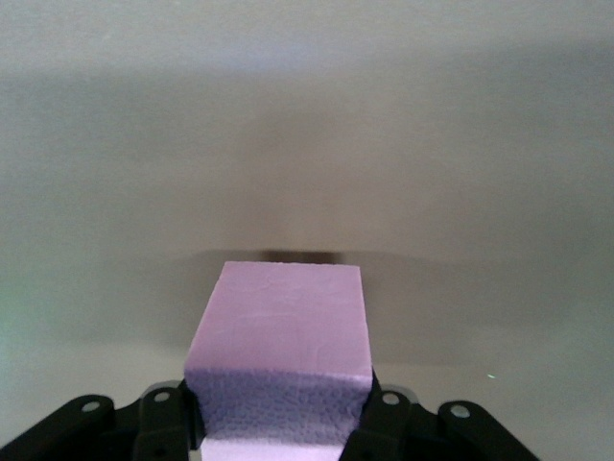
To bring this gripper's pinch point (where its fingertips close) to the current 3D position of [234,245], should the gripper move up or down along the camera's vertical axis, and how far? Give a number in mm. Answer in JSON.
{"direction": "up", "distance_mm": 57}

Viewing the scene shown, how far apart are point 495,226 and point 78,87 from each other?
183 mm

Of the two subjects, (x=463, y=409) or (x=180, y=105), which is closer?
(x=463, y=409)

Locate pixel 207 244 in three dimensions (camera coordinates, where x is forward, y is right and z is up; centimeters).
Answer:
(17.9, -4.9, -0.5)

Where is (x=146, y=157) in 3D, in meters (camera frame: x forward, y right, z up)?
(0.158, -0.070, 0.033)

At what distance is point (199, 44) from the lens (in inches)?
5.28

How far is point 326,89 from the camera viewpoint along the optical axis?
14.0 centimetres

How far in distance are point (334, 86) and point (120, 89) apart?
0.273ft

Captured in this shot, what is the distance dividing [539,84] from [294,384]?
13.6 cm

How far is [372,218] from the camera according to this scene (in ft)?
0.550

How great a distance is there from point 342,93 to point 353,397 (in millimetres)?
106

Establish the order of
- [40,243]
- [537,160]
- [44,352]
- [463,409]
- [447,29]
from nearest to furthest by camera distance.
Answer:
1. [463,409]
2. [447,29]
3. [537,160]
4. [40,243]
5. [44,352]

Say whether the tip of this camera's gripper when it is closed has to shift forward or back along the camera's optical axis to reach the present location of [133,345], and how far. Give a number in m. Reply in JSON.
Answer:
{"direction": "forward", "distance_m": 0.055}

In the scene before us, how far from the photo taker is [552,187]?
0.510ft

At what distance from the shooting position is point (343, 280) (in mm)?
145

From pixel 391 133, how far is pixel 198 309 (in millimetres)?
134

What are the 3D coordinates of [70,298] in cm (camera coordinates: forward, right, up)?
(20.3, -13.2, -3.5)

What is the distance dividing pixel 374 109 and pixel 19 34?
134mm

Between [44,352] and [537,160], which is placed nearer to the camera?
[537,160]

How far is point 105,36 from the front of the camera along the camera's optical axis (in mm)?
134

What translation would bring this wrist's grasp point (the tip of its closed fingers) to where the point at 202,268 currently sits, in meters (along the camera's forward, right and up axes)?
(0.022, -0.043, 0.045)

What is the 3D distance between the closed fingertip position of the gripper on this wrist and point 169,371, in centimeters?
10.4

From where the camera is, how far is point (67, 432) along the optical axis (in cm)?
9.5

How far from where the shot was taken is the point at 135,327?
8.35 inches

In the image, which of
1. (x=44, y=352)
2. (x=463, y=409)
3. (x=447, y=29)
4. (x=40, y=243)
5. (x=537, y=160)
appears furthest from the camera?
(x=44, y=352)

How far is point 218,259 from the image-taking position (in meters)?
0.183
